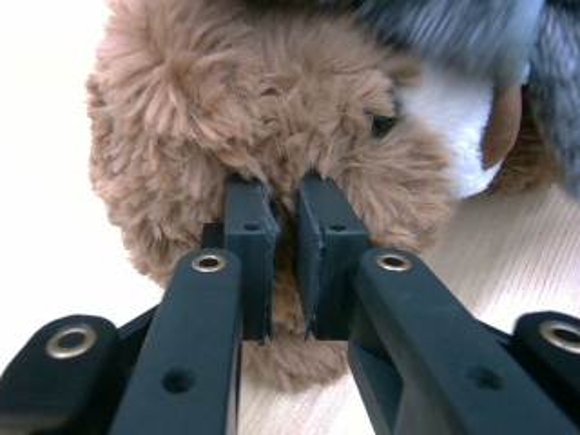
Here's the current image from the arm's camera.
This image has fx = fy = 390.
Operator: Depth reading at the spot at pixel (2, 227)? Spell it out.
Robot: Seven inches
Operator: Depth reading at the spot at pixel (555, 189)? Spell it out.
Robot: Eight inches
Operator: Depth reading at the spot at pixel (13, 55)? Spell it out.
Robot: Ten inches
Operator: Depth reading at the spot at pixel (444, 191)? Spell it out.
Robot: Five inches
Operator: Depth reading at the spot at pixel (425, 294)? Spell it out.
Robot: Three inches
